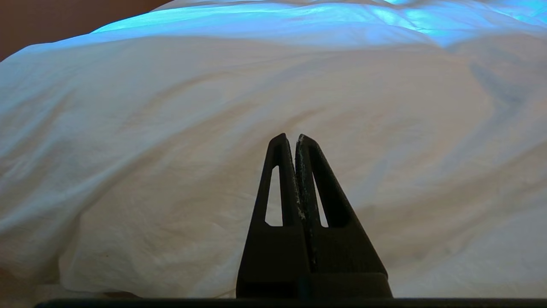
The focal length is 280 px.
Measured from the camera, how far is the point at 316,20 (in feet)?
2.35

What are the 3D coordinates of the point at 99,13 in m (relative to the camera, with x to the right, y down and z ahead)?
(-0.977, -0.771, 1.514)

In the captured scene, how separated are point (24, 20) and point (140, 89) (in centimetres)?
125.8

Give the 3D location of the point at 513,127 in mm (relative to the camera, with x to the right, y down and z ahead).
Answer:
(280, -29, 317)

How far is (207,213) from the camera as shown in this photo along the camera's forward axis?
1.157ft

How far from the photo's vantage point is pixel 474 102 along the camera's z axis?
1.173 feet

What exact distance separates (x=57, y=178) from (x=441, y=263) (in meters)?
0.50

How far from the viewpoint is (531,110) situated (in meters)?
0.33

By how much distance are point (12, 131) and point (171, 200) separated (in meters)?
0.28

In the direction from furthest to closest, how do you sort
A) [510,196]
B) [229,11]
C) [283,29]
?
1. [229,11]
2. [283,29]
3. [510,196]

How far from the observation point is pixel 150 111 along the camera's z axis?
0.38 metres

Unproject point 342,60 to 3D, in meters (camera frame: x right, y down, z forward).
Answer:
(0.107, -0.146, 0.434)

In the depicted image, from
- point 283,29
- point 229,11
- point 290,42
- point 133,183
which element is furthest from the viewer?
point 229,11

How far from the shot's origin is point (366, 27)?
65.0cm

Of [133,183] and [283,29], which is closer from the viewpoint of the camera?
[133,183]

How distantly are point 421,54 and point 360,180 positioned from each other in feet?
1.02

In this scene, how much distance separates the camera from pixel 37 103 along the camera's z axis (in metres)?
0.41

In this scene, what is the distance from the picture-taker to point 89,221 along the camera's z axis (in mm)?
371

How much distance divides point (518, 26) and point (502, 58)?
14.43 inches

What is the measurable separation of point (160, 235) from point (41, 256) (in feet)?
0.73

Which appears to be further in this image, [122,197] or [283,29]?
[283,29]

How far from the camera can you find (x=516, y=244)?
27.7cm

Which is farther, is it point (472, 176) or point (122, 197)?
point (122, 197)
